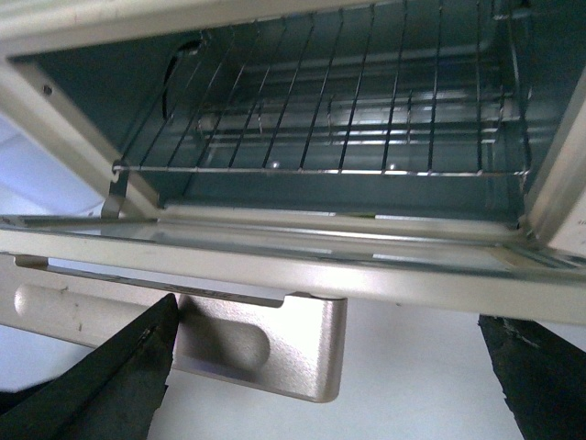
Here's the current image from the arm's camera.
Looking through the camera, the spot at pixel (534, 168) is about 0.186 m away.
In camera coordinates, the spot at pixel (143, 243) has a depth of 0.105 m.
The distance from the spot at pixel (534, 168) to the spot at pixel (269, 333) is 0.170 m.
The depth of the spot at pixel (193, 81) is 0.308 m.
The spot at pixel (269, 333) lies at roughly 0.092 m from the camera.
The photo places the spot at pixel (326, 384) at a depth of 0.087 m.
